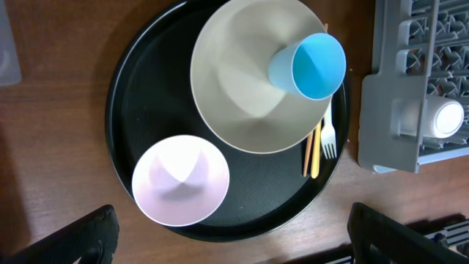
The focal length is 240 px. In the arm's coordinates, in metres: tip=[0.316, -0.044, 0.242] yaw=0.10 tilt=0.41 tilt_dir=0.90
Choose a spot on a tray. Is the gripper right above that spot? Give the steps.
Tray: pixel (152, 114)
Where the gripper would land: (182, 127)
Gap right in the image: about -0.039 m
Gap up in the image: about 0.020 m
Image right, in the arm's axes = (cos(yaw), sin(yaw)) = (cos(0.10), sin(0.10)) = (0.995, 0.100)
Image up, in the arm's axes = (-sin(yaw), cos(yaw)) = (-0.100, 0.995)
Move = gap right * image right + gap up * image up = -0.039 * (0.995, 0.100) + 0.020 * (-0.100, 0.995) = (-0.041, 0.016) m
Target = tip + move = (0.316, -0.044) + (-0.041, 0.016) = (0.275, -0.028) m
Distance to move = sqrt((-0.041)^2 + 0.016^2) = 0.044 m
Lined up (within 0.02 m)? 0.044 >= 0.02, so no
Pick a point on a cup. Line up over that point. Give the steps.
Cup: pixel (306, 66)
Where the gripper would land: (182, 127)
Gap right in the image: about 0.170 m
Gap up in the image: about 0.086 m
Image right, in the arm's axes = (cos(yaw), sin(yaw)) = (cos(0.10), sin(0.10)) = (0.995, 0.100)
Image up, in the arm's axes = (-sin(yaw), cos(yaw)) = (-0.100, 0.995)
Move = gap right * image right + gap up * image up = 0.170 * (0.995, 0.100) + 0.086 * (-0.100, 0.995) = (0.161, 0.103) m
Target = tip + move = (0.316, -0.044) + (0.161, 0.103) = (0.477, 0.059) m
Distance to move = sqrt(0.161^2 + 0.103^2) = 0.191 m
Lined up before moving (within 0.02 m)? 0.191 >= 0.02, so no
